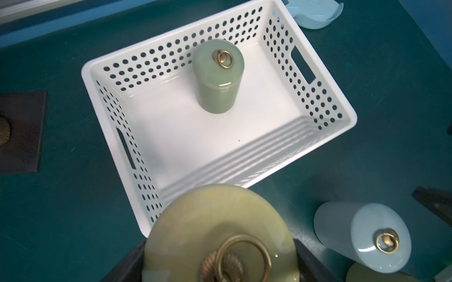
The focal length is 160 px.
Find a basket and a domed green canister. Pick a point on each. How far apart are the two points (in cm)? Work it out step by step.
Basket: at (178, 147), depth ≈ 28.9 cm
Domed green canister: at (219, 64), depth ≈ 22.2 cm
Offset across the image ≈ 13.2 cm
Depth offset = 28.9 − 22.2 = 6.7 cm
Total distance = √(offset across the image² + depth offset²) = √(13.2² + 6.7²) = 14.8 cm
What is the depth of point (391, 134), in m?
0.326
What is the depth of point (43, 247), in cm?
25.0
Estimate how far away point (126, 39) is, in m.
0.331
